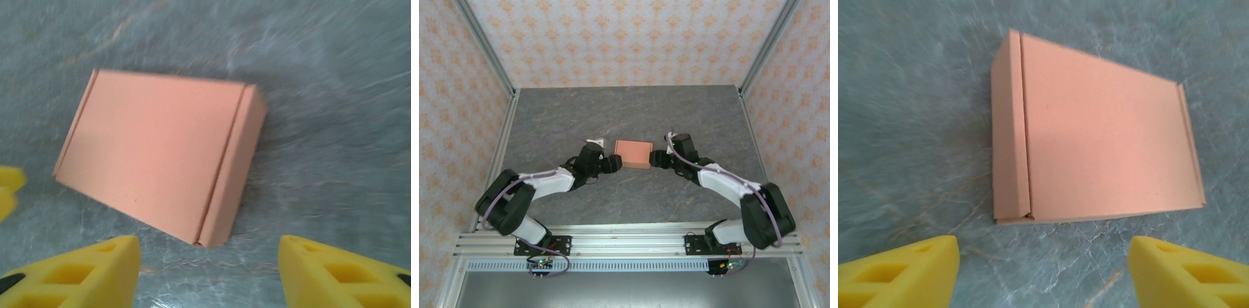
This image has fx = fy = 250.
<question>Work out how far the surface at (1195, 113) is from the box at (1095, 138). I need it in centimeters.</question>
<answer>21.5</answer>
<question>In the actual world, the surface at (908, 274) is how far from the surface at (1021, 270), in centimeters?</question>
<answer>9.8</answer>
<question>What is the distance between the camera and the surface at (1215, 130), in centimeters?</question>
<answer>30.9</answer>
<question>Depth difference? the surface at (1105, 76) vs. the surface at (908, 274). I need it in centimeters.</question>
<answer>10.0</answer>
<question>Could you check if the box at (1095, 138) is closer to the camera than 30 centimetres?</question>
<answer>yes</answer>
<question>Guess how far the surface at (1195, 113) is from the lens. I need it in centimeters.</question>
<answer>29.5</answer>
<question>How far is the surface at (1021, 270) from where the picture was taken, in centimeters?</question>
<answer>15.1</answer>
